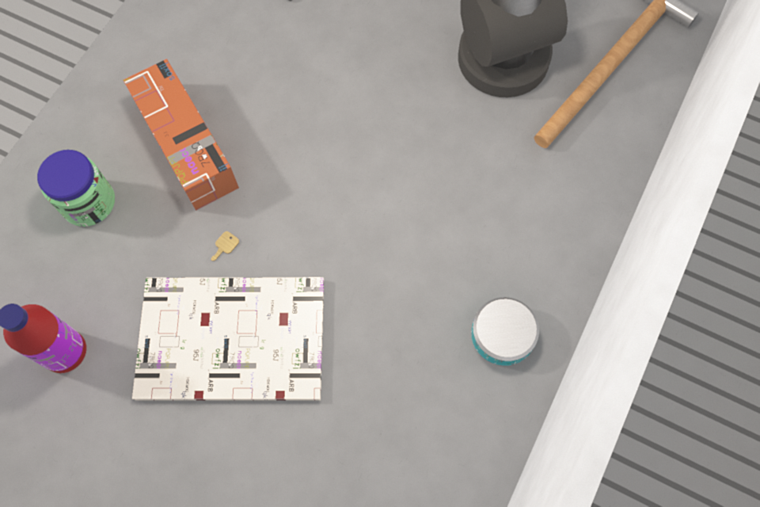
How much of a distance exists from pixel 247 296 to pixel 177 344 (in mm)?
109

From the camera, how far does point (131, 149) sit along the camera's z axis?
116.1cm

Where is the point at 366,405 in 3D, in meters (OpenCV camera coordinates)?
(-0.017, 0.196, 1.022)

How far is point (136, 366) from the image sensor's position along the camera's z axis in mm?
1031

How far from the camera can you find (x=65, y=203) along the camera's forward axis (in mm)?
1046

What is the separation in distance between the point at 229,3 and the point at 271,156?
0.28m

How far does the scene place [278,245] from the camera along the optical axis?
110.4cm

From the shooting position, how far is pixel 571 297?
107.2cm

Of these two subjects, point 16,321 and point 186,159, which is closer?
point 16,321

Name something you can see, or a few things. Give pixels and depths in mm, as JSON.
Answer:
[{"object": "can", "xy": [504, 331], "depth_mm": 1020}, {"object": "bottle", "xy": [42, 337], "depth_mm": 936}]

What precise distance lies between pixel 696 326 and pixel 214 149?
126.1 cm

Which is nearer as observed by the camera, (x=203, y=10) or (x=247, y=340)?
(x=247, y=340)

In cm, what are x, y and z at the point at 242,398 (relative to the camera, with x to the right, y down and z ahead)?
(-17.7, 18.7, 102.4)

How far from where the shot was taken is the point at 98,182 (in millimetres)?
1062

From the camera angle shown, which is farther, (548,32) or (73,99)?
(73,99)

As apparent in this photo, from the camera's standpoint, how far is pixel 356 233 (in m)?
1.11

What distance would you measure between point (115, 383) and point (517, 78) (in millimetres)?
701

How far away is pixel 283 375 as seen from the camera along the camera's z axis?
1.02m
